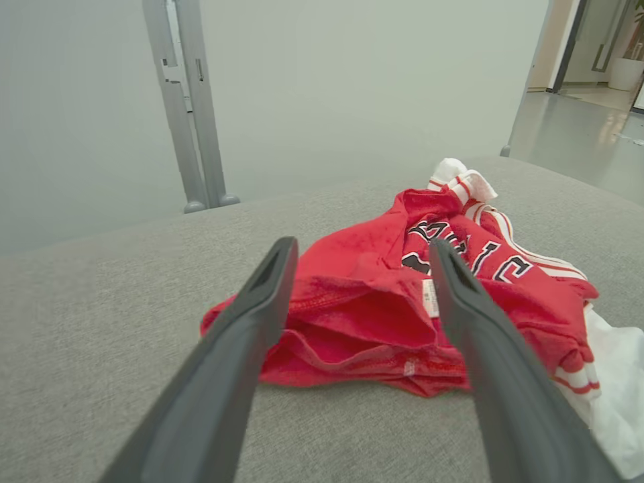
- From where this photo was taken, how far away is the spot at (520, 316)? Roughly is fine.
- 189 millimeters
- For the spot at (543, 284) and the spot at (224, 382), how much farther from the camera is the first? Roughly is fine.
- 133 millimeters
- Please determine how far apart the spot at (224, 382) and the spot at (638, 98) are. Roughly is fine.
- 4853 millimeters
